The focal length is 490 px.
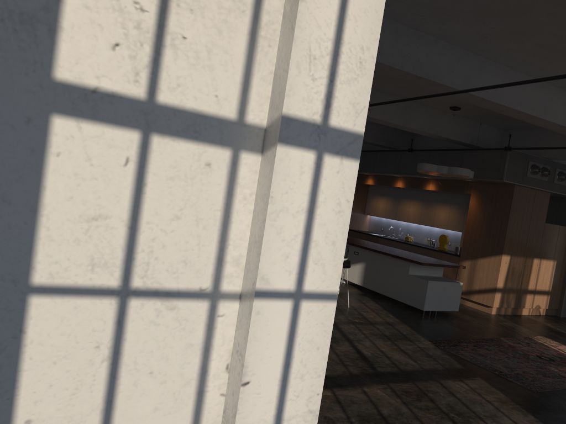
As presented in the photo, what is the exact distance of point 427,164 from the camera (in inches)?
363

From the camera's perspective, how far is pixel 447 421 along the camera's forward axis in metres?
4.44

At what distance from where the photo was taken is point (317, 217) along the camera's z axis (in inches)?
81.0

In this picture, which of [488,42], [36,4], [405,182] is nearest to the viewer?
[36,4]

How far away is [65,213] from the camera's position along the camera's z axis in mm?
1709

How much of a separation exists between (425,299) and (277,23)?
7.53 m

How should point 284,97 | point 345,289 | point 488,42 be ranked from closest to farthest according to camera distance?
point 284,97
point 488,42
point 345,289

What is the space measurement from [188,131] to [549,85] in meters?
6.78

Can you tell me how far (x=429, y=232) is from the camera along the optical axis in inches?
509

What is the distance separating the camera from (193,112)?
188 cm

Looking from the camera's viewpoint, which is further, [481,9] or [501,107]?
[501,107]

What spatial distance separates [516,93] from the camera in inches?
267

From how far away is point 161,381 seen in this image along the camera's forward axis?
6.41 feet

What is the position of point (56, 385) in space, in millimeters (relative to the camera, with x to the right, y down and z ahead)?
(-891, 588, 1764)

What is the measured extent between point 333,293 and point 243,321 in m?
0.41

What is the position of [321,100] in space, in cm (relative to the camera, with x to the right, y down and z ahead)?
(7, -50, 200)

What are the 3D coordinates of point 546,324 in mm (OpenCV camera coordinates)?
(4945, 2070, 9953)

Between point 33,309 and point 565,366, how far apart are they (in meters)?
7.18

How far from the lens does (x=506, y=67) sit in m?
6.63

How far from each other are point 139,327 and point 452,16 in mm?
4800

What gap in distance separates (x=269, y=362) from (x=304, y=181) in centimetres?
77

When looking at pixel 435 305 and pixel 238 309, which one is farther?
pixel 435 305

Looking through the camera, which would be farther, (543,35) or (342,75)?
(543,35)
